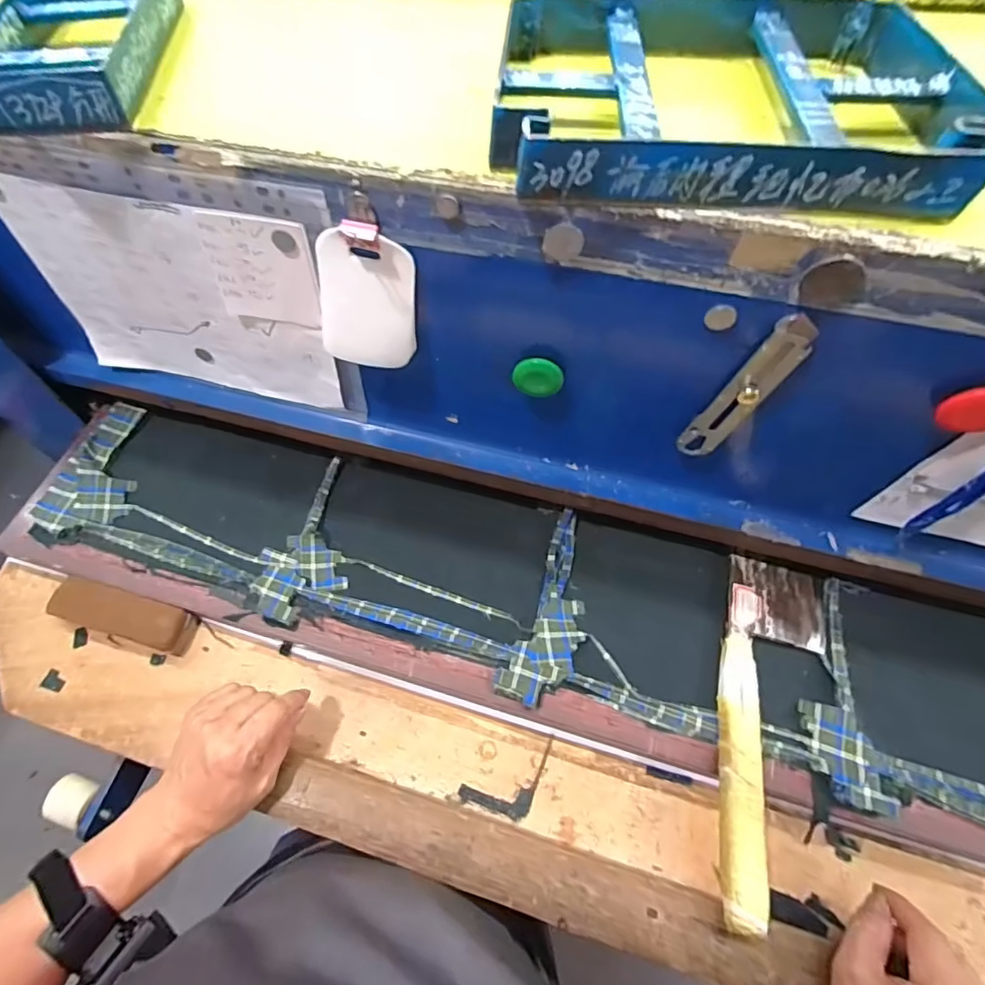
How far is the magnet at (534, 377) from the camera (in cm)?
41.5
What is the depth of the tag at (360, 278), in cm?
39.2
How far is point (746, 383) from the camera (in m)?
0.37
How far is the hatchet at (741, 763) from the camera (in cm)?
44.5
